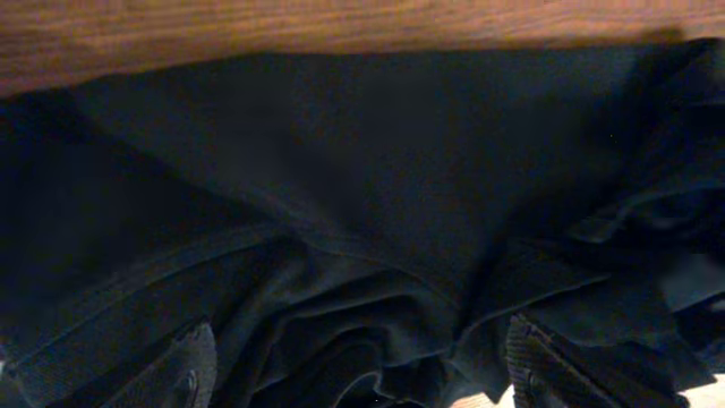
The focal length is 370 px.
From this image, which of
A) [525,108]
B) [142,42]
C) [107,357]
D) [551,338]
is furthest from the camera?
[525,108]

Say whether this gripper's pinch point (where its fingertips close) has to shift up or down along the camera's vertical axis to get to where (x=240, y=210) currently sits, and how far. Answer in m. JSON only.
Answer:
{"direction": "up", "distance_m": 0.032}

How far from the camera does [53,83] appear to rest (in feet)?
0.45

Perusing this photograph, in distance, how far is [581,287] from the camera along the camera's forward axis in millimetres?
153

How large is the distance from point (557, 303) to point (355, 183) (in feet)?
0.33

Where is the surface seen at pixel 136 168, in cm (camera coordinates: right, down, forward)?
(-8.3, -1.3, 13.2)

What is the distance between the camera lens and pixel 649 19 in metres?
0.18

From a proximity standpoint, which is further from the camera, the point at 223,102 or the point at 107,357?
the point at 223,102

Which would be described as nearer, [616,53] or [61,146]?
[61,146]

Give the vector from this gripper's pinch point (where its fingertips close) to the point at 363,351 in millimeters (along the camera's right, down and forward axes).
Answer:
(1, 28, 58)

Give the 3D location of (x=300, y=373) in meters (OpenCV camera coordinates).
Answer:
(-0.025, 0.066, 0.144)

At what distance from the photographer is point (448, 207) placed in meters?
0.16

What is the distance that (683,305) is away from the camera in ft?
0.55

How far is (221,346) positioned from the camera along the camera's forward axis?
0.429 feet

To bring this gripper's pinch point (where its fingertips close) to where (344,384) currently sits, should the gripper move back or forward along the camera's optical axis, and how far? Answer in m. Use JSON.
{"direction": "forward", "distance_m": 0.045}

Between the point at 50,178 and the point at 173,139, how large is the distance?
0.04 m

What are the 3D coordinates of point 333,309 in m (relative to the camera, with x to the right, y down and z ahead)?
(-0.013, 0.044, 0.153)

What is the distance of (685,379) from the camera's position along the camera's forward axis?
0.16 metres

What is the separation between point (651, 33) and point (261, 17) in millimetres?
193

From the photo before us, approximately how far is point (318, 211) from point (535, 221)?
10.0cm

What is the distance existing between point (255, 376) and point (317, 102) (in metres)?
0.11

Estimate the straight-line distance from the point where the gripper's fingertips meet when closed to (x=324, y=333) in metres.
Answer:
0.06

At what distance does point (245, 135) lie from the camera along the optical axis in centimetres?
14.2

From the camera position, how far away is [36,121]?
124 millimetres

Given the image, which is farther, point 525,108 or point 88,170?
point 525,108

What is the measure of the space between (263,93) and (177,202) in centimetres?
5.3

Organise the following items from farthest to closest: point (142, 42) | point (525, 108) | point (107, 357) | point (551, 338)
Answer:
1. point (525, 108)
2. point (142, 42)
3. point (107, 357)
4. point (551, 338)
